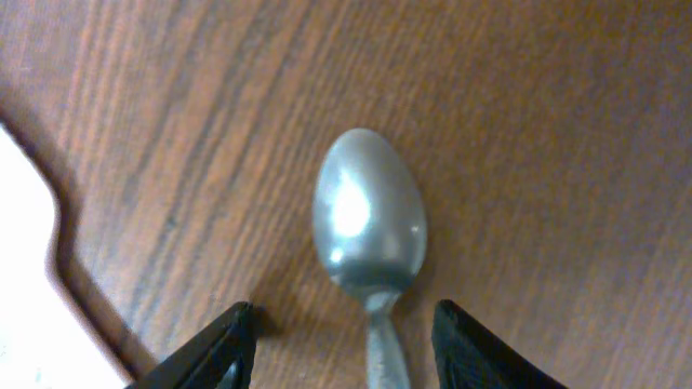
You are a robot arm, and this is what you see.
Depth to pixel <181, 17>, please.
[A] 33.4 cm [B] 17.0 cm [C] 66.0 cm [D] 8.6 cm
D

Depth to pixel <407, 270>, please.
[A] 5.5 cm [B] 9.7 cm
B

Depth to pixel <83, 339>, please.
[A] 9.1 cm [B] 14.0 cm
A

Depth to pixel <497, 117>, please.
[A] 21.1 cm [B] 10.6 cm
B

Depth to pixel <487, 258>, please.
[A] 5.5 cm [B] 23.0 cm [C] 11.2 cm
C

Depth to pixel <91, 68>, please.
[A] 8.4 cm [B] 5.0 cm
A

